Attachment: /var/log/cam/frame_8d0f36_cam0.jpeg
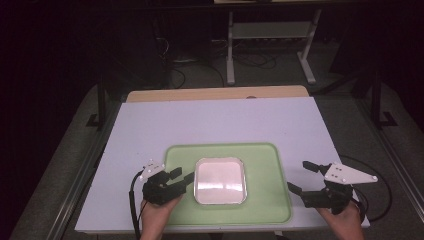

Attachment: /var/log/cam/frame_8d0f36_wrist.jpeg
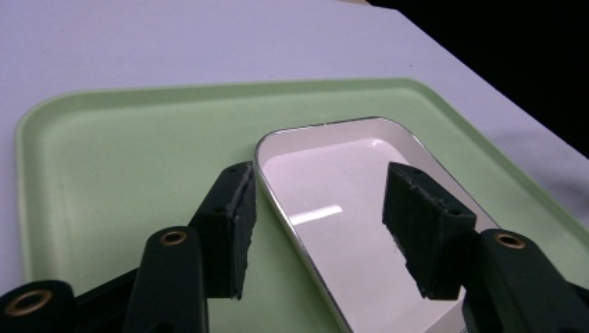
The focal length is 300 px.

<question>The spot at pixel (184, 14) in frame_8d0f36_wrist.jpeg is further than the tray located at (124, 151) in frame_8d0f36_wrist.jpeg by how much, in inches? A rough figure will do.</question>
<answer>about 5 inches</answer>
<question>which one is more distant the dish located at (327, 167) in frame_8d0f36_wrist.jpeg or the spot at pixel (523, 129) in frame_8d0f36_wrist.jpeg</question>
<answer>the spot at pixel (523, 129) in frame_8d0f36_wrist.jpeg</answer>
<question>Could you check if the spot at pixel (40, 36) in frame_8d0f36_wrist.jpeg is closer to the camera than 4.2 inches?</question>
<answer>no</answer>
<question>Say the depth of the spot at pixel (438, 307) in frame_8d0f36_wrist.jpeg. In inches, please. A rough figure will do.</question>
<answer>about 7 inches</answer>
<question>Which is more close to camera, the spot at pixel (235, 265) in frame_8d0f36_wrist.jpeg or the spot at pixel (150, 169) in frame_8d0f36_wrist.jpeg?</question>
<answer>the spot at pixel (235, 265) in frame_8d0f36_wrist.jpeg</answer>
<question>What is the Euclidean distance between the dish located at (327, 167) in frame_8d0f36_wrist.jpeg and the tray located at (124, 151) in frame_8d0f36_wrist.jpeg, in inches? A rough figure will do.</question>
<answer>about 5 inches</answer>
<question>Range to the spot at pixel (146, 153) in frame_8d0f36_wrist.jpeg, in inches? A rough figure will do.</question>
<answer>about 7 inches</answer>
